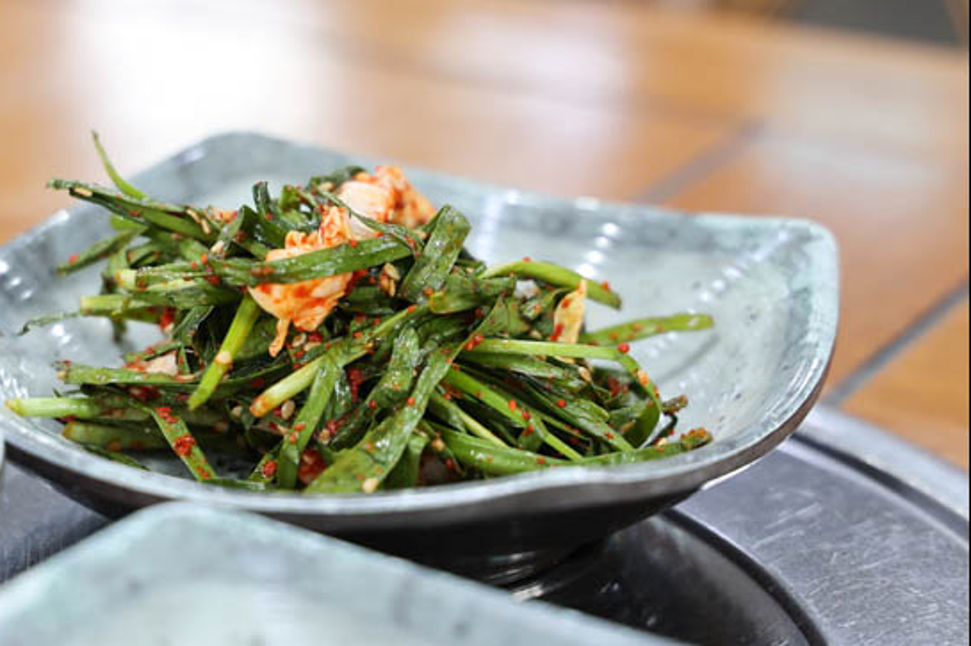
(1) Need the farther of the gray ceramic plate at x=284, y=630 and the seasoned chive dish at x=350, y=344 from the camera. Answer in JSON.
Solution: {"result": "seasoned chive dish"}
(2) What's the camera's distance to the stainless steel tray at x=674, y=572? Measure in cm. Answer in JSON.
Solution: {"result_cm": 28.0}
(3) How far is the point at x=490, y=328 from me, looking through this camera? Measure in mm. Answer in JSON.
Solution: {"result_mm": 277}
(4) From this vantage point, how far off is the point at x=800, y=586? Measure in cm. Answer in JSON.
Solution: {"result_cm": 27.9}
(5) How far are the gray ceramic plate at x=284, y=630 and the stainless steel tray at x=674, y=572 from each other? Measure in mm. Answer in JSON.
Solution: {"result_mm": 87}
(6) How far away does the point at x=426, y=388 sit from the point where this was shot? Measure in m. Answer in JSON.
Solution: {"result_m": 0.265}
